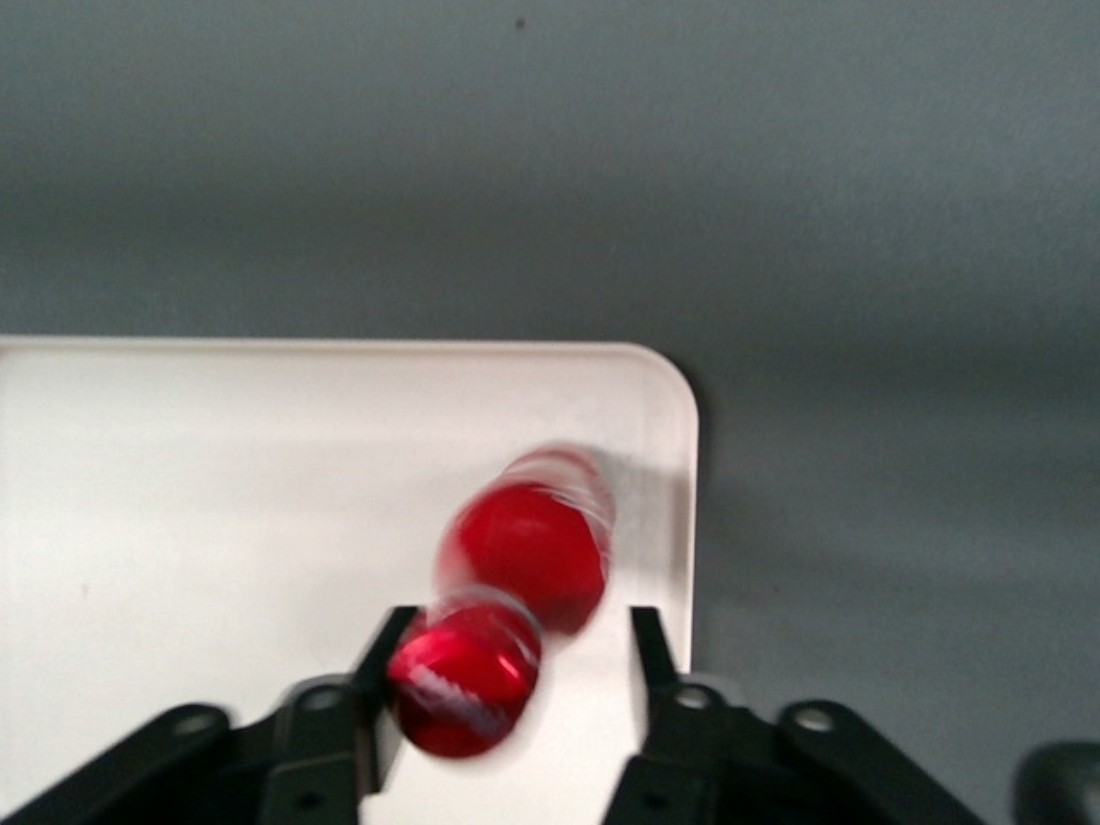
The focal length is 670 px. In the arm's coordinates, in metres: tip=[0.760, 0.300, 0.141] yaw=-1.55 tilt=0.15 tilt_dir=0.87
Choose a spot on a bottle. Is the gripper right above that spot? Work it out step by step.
Bottle: pixel (525, 554)
Spot straight below the gripper: (516, 641)
Error right in the image ≈ 0.001 m
Error up in the image ≈ 0.019 m
Image right, in the arm's axes = (cos(yaw), sin(yaw)) = (cos(-1.55), sin(-1.55)) = (0.021, -1.000)
Image up, in the arm's axes = (-sin(yaw), cos(yaw)) = (1.000, 0.021)
Move = error right × image right + error up × image up = 0.001 × (0.021, -1.000) + 0.019 × (1.000, 0.021) = (0.019, -0.001) m
Goal = tip + move = (0.760, 0.300) + (0.019, -0.001) = (0.779, 0.299) m
Length of the move = √(0.019² + (-0.001)²) = 0.019 m
Lined up (within 0.02 m)? 0.019 < 0.02, so yes
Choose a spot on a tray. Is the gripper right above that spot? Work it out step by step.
Tray: pixel (224, 507)
Spot straight below the gripper: (516, 641)
Error right in the image ≈ -0.175 m
Error up in the image ≈ 0.005 m
Image right, in the arm's axes = (cos(yaw), sin(yaw)) = (cos(-1.55), sin(-1.55)) = (0.021, -1.000)
Image up, in the arm's axes = (-sin(yaw), cos(yaw)) = (1.000, 0.021)
Move = error right × image right + error up × image up = -0.175 × (0.021, -1.000) + 0.005 × (1.000, 0.021) = (0.001, 0.175) m
Goal = tip + move = (0.760, 0.300) + (0.001, 0.175) = (0.761, 0.475) m
Length of the move = √(0.001² + 0.175²) = 0.175 m
Lined up (within 0.02 m)? 0.175 ≥ 0.02, so no
